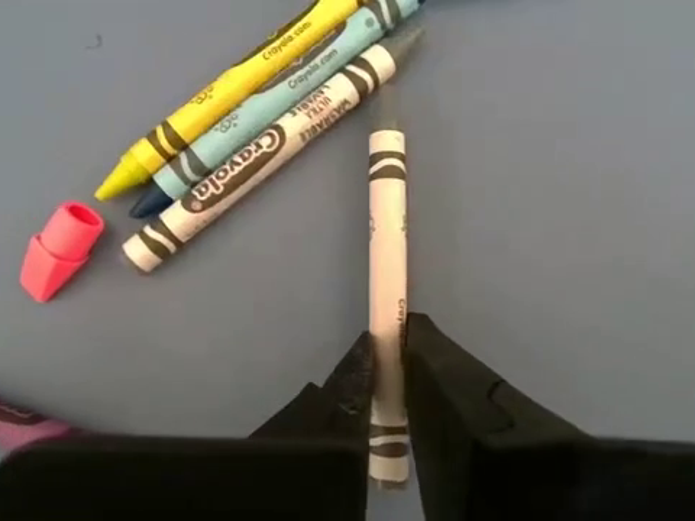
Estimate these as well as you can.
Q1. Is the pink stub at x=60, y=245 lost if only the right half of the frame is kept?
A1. yes

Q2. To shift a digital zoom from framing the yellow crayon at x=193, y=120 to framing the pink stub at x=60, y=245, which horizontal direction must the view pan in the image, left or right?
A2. left

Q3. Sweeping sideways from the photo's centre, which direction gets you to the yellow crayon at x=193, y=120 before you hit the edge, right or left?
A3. left

